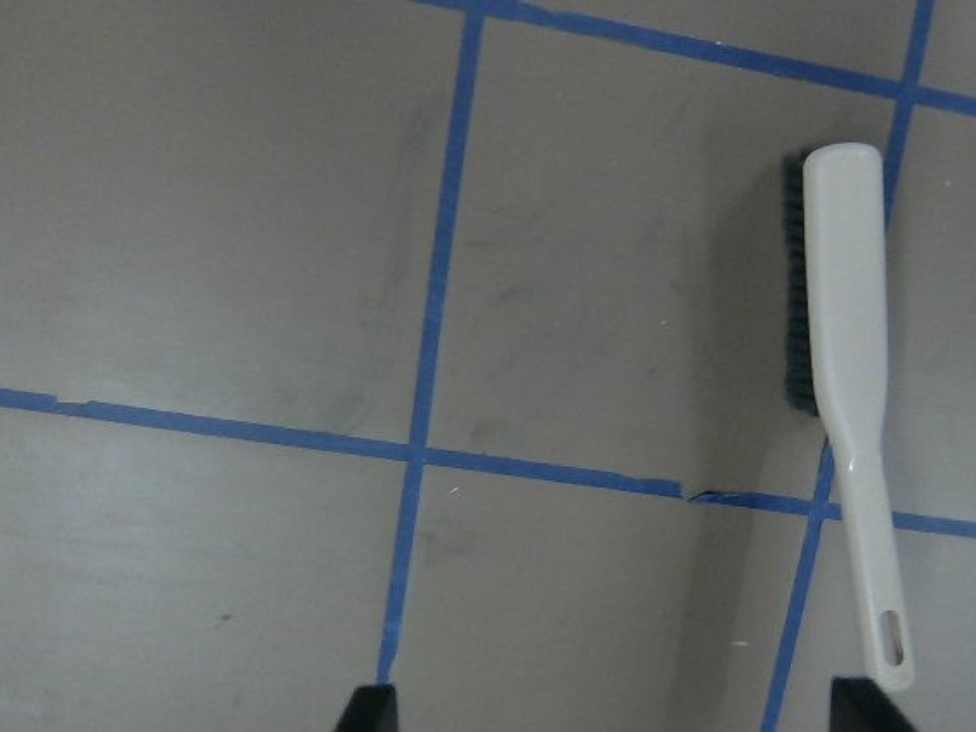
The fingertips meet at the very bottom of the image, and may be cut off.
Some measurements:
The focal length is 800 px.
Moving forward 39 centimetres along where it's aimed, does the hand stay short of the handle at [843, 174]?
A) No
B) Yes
A
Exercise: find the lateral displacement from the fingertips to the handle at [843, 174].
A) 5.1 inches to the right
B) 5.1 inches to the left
A
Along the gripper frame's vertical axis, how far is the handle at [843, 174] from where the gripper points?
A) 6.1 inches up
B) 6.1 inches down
A
